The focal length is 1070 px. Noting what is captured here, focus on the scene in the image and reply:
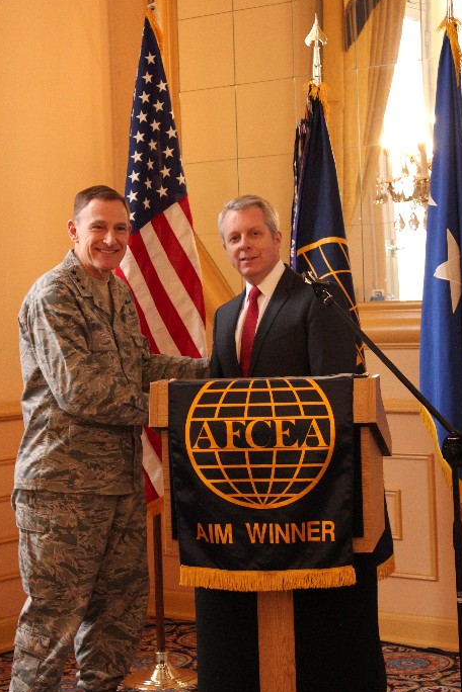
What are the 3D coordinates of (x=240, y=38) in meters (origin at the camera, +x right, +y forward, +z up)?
(0.05, 5.47, 1.58)

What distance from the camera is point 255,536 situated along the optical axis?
2592mm

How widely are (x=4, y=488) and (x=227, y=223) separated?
2437 mm

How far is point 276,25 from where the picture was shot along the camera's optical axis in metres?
5.36

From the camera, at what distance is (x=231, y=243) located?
3.14 m

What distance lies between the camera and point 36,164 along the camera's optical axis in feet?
17.5

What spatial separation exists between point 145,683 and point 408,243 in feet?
7.55

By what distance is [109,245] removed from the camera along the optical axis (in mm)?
3461

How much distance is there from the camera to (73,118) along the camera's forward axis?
5562mm

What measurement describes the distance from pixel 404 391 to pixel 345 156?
1176 millimetres

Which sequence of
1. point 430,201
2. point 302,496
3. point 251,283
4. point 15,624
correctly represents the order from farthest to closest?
point 15,624 > point 430,201 > point 251,283 > point 302,496

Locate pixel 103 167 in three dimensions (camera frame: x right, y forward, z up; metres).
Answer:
(-0.69, 5.76, 0.97)

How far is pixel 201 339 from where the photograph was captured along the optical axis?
14.5 feet

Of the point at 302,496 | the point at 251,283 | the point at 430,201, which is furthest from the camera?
the point at 430,201

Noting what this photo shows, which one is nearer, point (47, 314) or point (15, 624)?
point (47, 314)

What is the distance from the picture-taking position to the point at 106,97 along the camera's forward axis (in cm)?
578

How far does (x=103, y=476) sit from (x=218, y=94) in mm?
2756

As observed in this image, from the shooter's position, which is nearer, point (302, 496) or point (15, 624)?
point (302, 496)

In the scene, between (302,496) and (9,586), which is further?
(9,586)

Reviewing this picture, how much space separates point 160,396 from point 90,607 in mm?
1192

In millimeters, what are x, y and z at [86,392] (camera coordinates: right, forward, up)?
(-440, 3258, -140)

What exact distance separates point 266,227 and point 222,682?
4.19 ft

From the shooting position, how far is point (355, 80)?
5141mm
